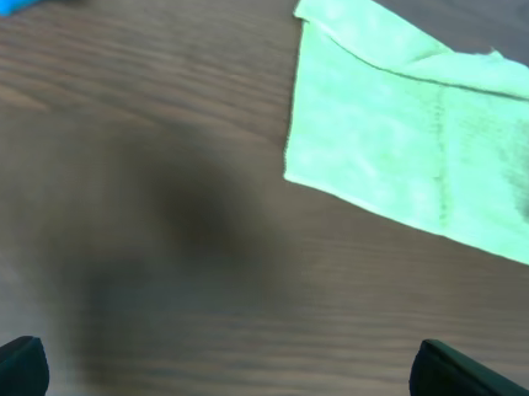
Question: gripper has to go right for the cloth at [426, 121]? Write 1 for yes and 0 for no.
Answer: 1

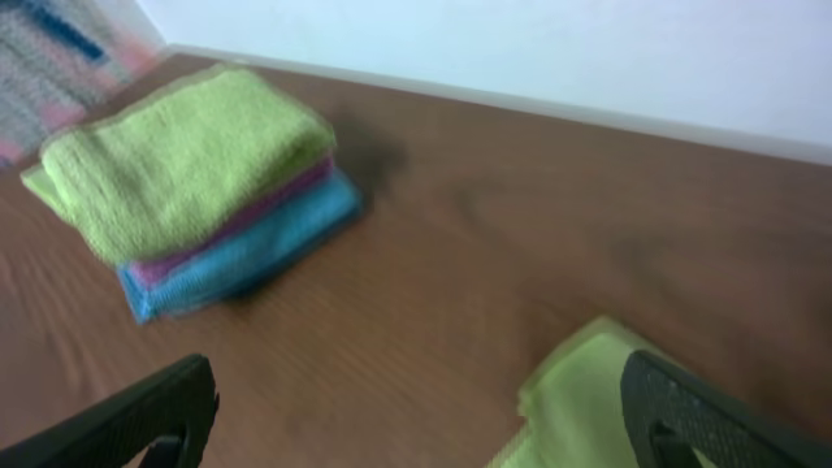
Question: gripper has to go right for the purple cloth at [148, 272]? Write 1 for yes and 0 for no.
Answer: 0

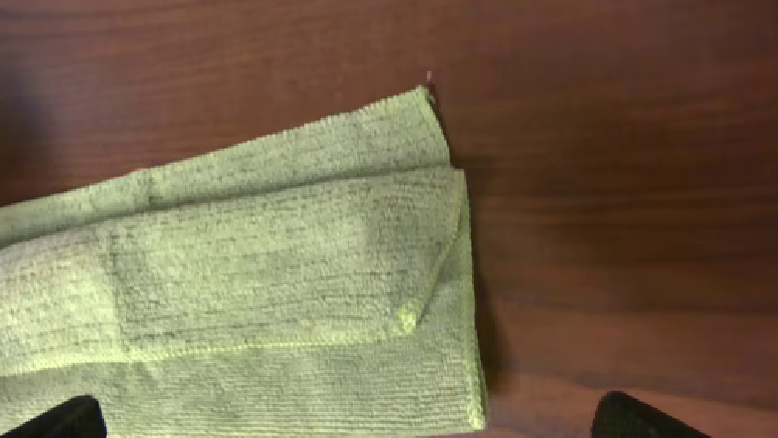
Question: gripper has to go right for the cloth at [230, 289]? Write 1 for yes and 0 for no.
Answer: 0

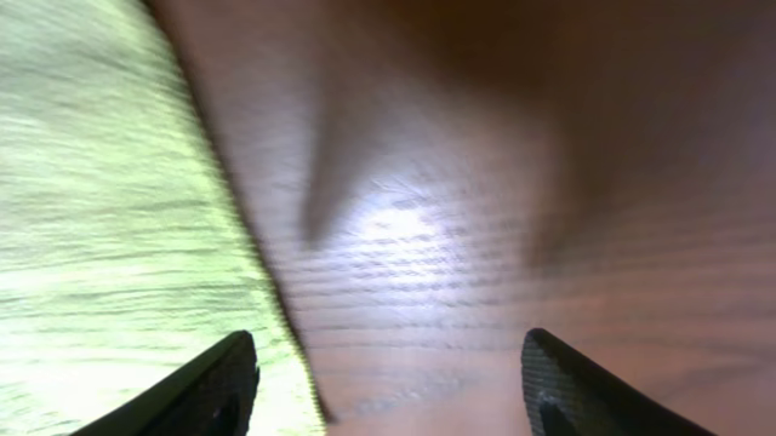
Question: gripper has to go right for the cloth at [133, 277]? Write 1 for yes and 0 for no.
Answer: 0

